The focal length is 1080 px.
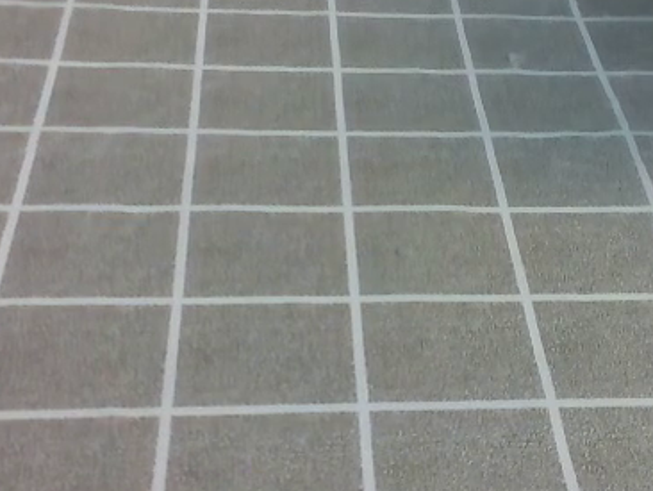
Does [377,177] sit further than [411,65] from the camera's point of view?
No

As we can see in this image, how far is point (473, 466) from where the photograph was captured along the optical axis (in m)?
0.261

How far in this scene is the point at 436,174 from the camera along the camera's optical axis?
348 millimetres

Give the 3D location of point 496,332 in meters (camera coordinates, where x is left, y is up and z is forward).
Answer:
(-0.047, -0.024, 0.295)

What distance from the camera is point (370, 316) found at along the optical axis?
0.299m

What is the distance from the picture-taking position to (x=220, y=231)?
0.324 m

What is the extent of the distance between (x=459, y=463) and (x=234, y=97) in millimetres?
168

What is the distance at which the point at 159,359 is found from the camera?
0.285m

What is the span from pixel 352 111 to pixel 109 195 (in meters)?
0.089

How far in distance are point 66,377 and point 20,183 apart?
0.083m

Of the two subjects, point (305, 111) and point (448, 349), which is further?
point (305, 111)

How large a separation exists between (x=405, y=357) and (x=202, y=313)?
0.188 ft

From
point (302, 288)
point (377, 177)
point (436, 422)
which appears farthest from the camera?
point (377, 177)

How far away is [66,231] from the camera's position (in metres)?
0.322

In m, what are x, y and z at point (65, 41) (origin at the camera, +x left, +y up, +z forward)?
(0.093, 0.072, 0.399)

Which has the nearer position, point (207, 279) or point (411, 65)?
point (207, 279)

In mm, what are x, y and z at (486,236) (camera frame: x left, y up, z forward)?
(-48, 3, 326)

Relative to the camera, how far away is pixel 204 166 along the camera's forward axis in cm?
34.8

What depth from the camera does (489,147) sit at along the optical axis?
1.182 feet

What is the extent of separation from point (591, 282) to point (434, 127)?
0.281ft

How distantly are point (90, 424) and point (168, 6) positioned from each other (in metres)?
0.203

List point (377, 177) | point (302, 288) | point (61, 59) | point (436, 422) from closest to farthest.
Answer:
point (436, 422) < point (302, 288) < point (377, 177) < point (61, 59)

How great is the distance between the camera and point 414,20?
42.0 cm
